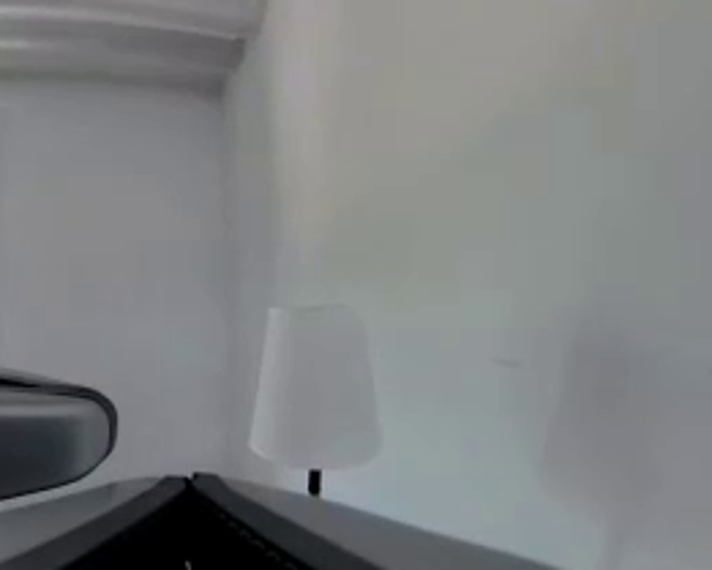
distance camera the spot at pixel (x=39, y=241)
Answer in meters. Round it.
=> 1.25
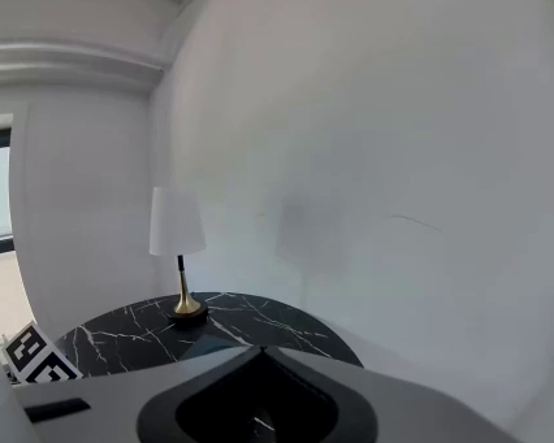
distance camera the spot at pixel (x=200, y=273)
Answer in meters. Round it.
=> 0.96
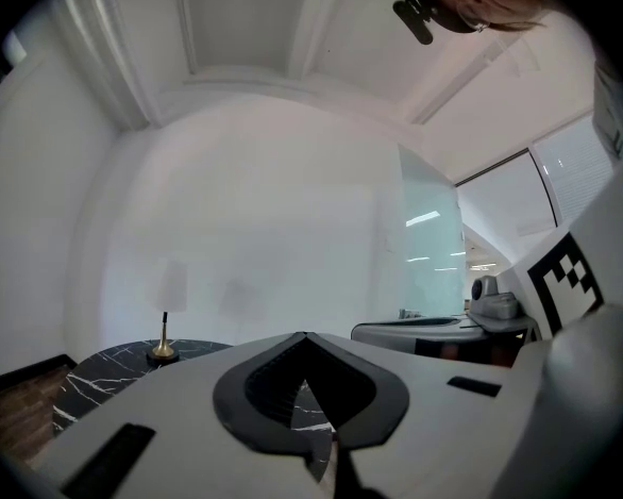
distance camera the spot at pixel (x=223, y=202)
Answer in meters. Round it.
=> 0.82
